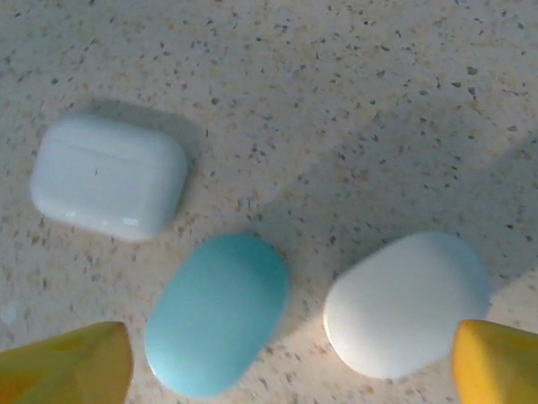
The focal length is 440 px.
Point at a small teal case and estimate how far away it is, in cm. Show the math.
Position in the image: (218, 311)
Endpoints: (167, 386), (264, 243)
Size in pixels = √((264 − 167)² + (386 − 243)²) = 173 px
True size ≈ 5.8 cm
Distance = focal length × true size ÷ size in pixels = 440 × 5.8 ÷ 173 = 14.8 cm
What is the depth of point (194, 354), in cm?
14.9
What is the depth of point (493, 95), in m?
0.185
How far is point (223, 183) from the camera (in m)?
0.186
